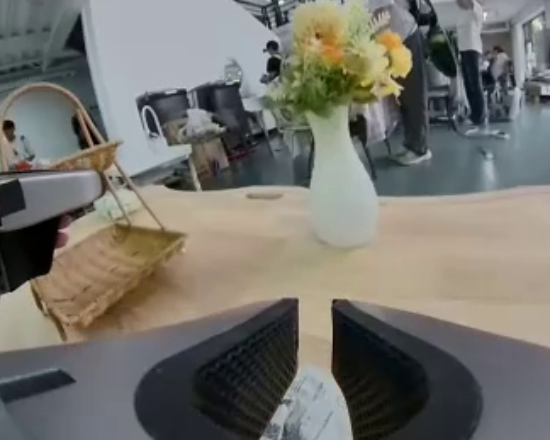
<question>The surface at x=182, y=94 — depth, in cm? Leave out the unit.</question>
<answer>255.3</answer>
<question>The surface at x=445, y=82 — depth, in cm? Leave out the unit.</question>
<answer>205.2</answer>
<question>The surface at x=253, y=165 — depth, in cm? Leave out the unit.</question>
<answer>282.2</answer>
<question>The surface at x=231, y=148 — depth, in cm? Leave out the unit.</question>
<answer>320.1</answer>
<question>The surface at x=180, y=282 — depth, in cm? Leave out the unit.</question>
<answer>39.5</answer>
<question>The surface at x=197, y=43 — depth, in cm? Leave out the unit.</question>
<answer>305.3</answer>
